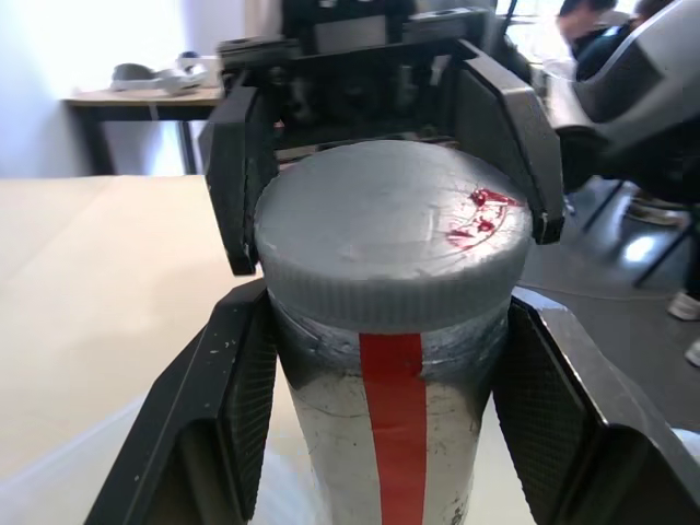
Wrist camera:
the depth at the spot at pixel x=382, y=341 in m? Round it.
0.06 meters
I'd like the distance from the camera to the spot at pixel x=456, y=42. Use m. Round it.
0.12 meters
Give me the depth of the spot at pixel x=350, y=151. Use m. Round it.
0.09 meters
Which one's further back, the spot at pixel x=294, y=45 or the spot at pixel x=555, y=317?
The spot at pixel x=294, y=45
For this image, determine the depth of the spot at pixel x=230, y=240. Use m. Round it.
0.08 meters
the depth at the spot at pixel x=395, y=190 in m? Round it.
0.08 meters
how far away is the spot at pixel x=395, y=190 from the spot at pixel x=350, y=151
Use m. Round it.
0.02 meters
